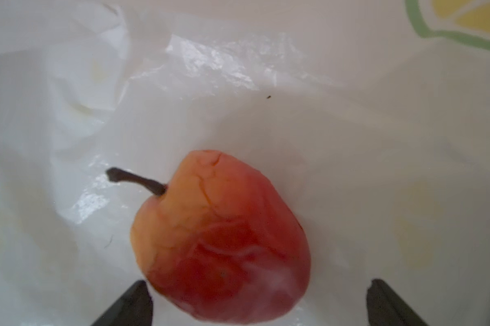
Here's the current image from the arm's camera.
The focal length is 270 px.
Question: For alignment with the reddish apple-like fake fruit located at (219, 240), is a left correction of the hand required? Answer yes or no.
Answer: Yes

